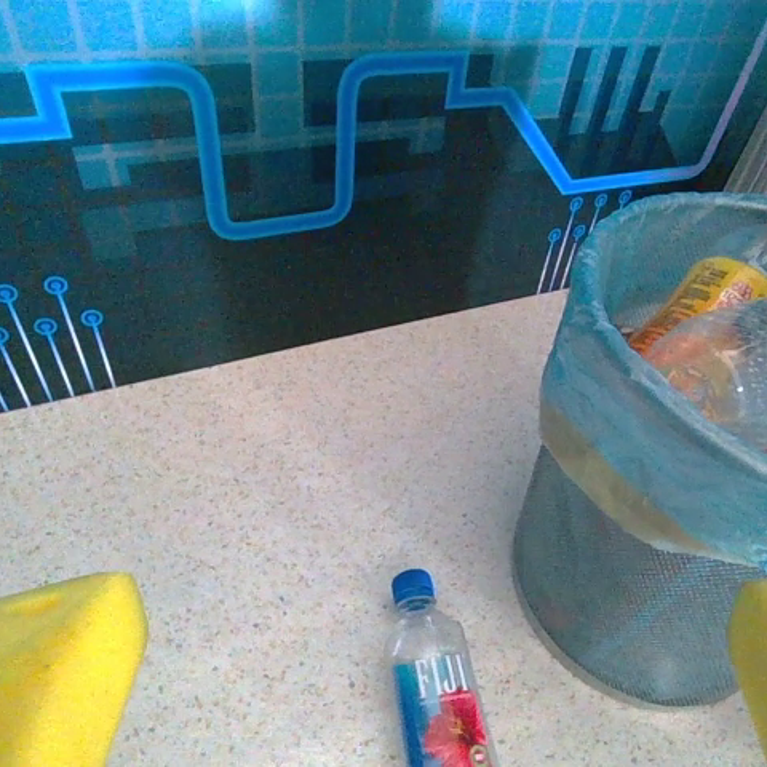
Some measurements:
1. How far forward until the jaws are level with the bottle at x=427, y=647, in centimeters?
Roughly 22.3 cm ahead of the tips.
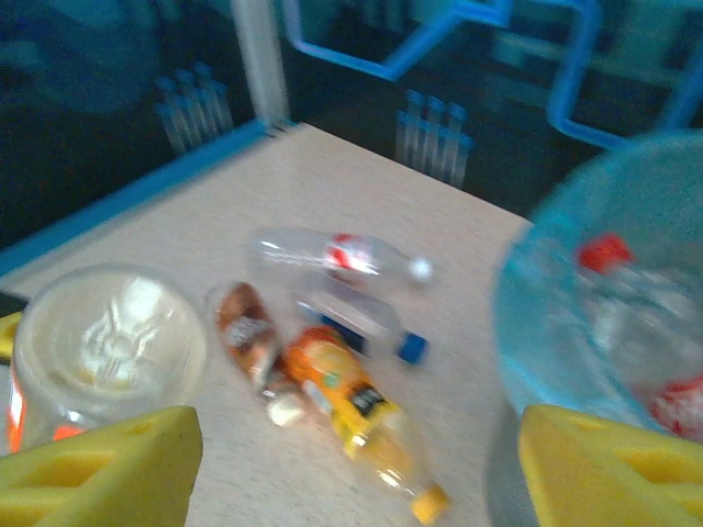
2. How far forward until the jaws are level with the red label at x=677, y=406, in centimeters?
Roughly 9.5 cm ahead of the tips.
